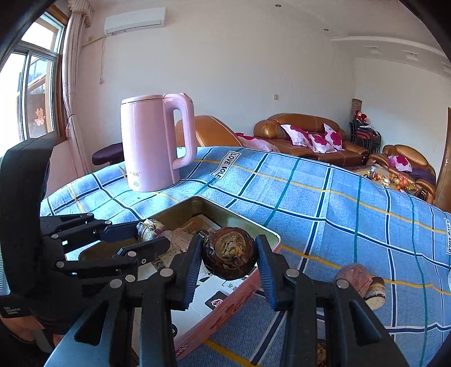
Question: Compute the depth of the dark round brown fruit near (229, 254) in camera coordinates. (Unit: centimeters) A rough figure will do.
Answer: 10cm

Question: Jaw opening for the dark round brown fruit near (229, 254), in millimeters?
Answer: 34mm

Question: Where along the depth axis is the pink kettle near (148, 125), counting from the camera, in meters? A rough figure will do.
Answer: 0.31m

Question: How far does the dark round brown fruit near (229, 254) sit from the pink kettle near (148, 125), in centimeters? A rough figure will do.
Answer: 32cm

